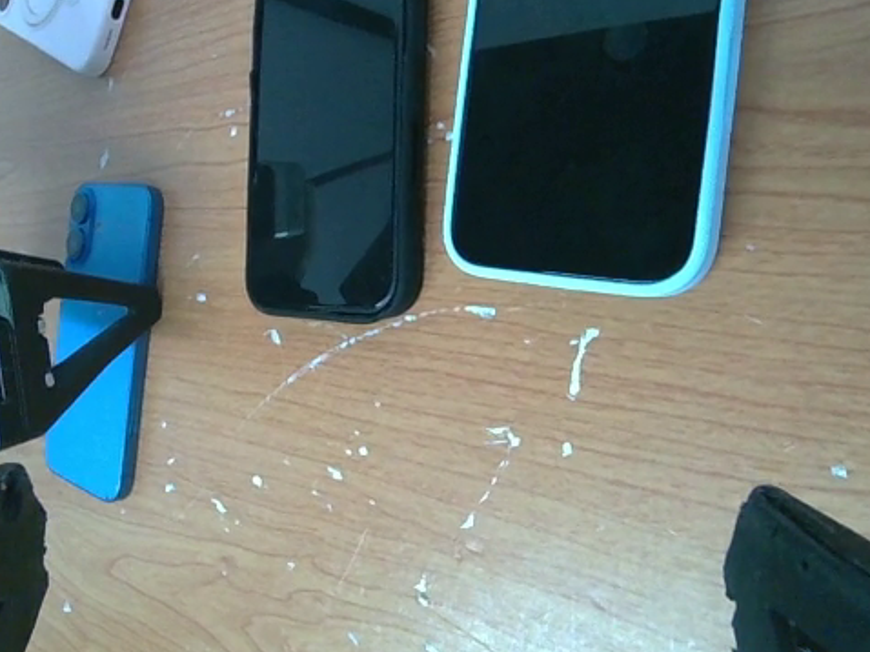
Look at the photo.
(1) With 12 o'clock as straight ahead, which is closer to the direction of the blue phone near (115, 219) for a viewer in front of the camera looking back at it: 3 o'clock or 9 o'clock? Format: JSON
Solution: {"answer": "3 o'clock"}
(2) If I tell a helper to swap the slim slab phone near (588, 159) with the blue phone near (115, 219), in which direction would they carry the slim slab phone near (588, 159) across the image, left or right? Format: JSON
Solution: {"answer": "left"}
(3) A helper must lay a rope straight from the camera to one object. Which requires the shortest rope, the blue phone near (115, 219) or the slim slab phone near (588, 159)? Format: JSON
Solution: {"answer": "the slim slab phone"}
